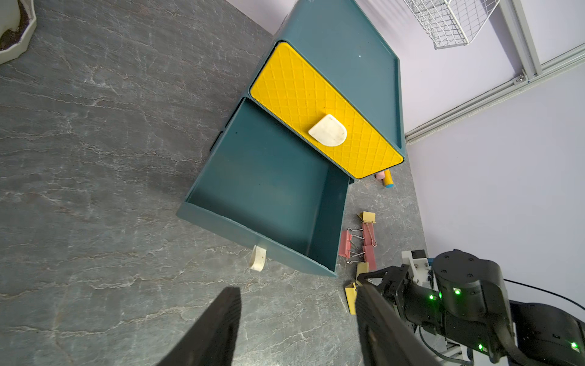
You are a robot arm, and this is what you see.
After going 10 centimetres forward, am I still short of the yellow drawer at pixel 291,89? True or false?
true

Estimate the sideways and vertical offset of the yellow drawer at pixel 291,89 from the gripper's line of sight. [cm] Round it. Use a full sentence.
The in-plane displacement between the gripper axis and the yellow drawer at pixel 291,89 amounts to 0 centimetres to the left and 7 centimetres up.

